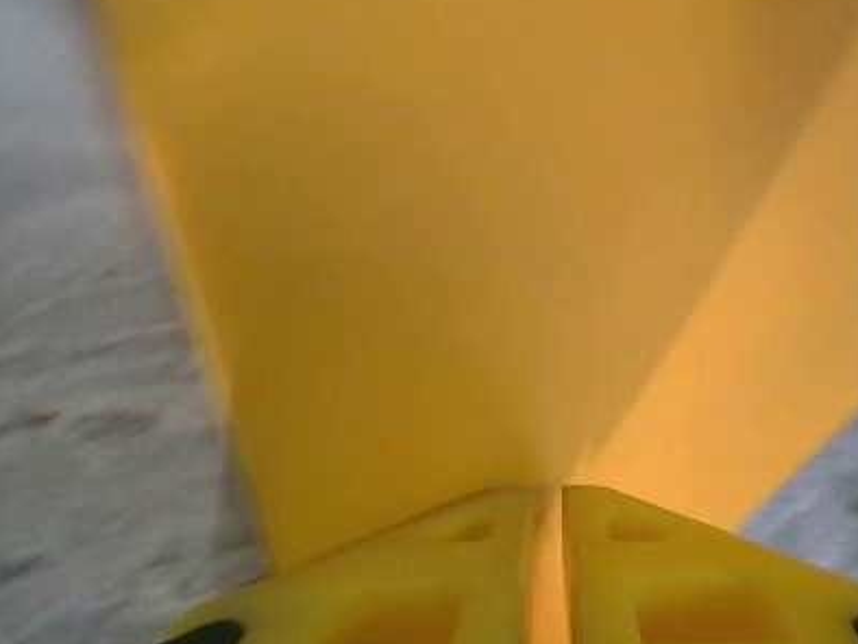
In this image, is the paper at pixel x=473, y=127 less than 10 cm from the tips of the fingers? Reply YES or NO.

YES

